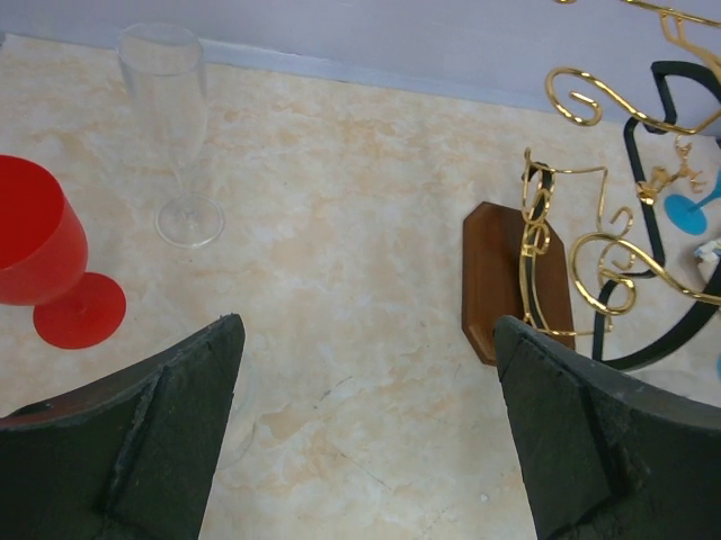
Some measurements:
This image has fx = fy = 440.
How far is the spot at pixel (300, 329) from where the picture was taken? In centimetres, please. Leave out the unit. 44.2
How far is the spot at pixel (77, 143) from where the picture was taken? In centimetres, please. Leave out the unit. 47.5
How far is the spot at pixel (81, 406) from where the picture was taken? In centimetres, please. Leave out the unit. 7.5
How far is the spot at pixel (109, 267) from where the picture was taken? In centimetres, please. Leave out the unit. 42.3
